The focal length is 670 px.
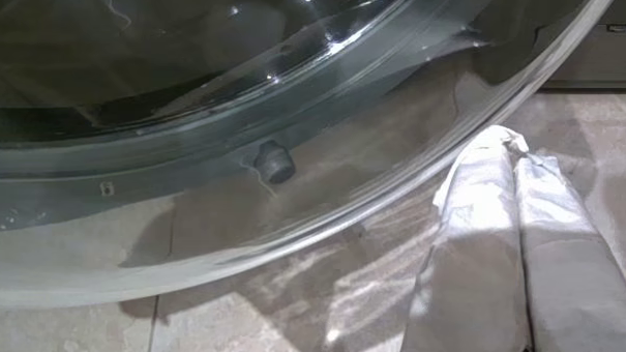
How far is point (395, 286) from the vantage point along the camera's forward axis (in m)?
0.719

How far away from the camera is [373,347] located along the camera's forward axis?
70.0 centimetres

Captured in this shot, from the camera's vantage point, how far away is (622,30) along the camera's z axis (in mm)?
633

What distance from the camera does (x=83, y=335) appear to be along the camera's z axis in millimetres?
777

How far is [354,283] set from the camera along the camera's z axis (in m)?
0.732

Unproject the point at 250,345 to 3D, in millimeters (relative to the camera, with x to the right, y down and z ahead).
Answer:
(-63, 179, 731)

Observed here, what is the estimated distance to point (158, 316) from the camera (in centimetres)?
76.7

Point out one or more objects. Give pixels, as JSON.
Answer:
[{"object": "open glass door", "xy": [201, 28]}]

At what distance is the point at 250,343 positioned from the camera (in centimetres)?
73.2

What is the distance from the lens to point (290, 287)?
29.36 inches

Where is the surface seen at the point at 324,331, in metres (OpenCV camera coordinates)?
(0.014, 0.165, 0.718)
